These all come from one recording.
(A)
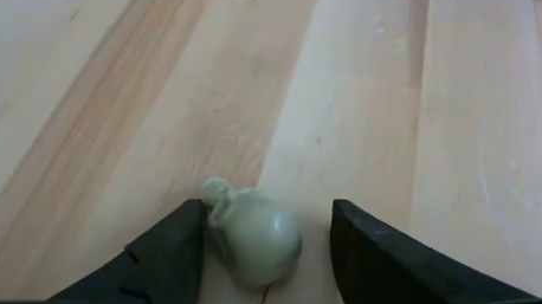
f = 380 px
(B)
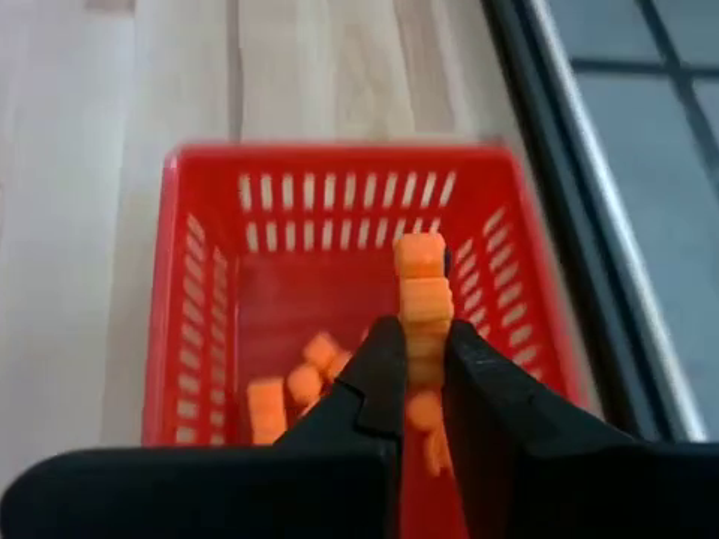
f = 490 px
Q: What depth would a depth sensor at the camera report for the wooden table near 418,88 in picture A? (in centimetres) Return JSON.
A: {"result_cm": 14.7}
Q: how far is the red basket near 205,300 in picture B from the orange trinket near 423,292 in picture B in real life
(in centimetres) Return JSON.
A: {"result_cm": 8.3}
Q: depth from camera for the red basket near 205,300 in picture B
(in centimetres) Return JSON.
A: {"result_cm": 15.9}
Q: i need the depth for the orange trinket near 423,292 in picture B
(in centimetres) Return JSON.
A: {"result_cm": 10.4}
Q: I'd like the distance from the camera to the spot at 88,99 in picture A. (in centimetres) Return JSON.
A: {"result_cm": 13.3}
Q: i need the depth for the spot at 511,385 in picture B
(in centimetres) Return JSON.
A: {"result_cm": 7.5}
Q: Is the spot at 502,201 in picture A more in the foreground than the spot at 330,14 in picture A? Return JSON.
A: {"result": true}
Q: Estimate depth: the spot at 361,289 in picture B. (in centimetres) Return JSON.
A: {"result_cm": 19.5}
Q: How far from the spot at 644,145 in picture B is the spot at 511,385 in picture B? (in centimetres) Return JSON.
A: {"result_cm": 141.8}
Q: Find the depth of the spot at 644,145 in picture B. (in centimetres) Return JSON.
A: {"result_cm": 124.0}
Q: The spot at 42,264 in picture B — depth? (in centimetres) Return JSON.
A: {"result_cm": 18.9}
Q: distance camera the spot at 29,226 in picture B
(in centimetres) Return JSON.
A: {"result_cm": 19.5}
